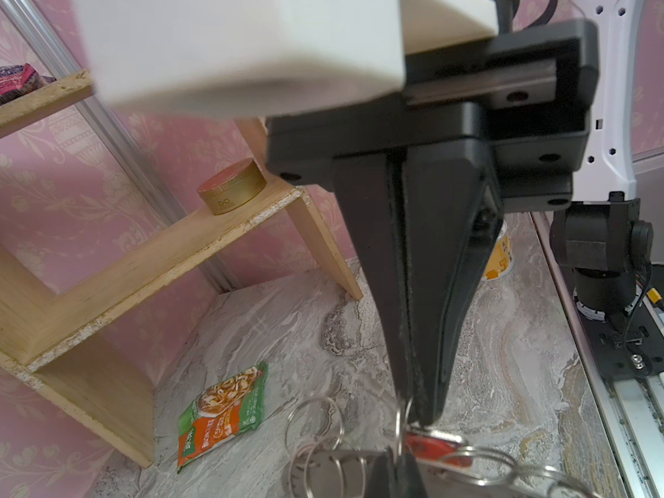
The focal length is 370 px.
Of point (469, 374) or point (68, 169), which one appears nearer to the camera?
point (469, 374)

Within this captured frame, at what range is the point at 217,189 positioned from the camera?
1.967 feet

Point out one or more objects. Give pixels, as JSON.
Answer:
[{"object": "red tag", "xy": [430, 444]}]

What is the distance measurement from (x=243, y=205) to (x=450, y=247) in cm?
53.0

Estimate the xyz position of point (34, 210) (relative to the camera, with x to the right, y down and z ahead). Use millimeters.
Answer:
(-461, -56, 686)

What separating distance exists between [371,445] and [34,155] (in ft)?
2.271

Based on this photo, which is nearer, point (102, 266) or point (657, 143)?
point (657, 143)

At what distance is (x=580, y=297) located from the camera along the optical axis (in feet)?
1.271

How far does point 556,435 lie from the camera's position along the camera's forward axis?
326 millimetres

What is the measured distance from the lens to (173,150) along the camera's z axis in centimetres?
82.1

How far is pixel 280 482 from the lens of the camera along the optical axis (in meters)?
0.449

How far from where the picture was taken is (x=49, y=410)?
2.062 ft

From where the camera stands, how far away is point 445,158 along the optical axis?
0.315 feet

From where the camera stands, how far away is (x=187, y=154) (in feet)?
2.680

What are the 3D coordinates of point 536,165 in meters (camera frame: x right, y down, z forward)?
(0.073, -0.028, 0.122)

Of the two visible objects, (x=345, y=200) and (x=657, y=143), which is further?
(x=657, y=143)

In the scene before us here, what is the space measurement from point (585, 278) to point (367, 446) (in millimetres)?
306

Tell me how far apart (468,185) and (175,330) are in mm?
844
